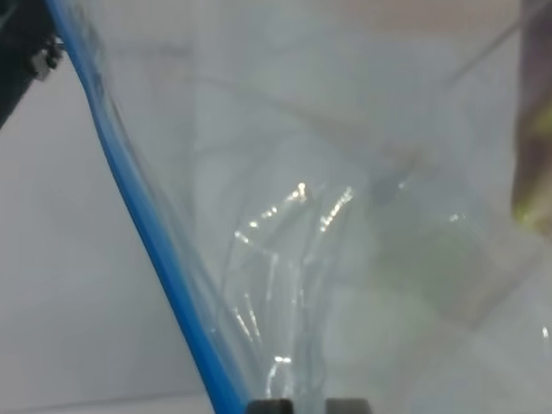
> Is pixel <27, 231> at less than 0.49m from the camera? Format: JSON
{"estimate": false}
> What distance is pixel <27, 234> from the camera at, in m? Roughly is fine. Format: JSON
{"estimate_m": 0.70}
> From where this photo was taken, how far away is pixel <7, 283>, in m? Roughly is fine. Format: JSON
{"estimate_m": 0.72}
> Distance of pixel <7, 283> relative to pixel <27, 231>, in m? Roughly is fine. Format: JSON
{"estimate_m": 0.05}
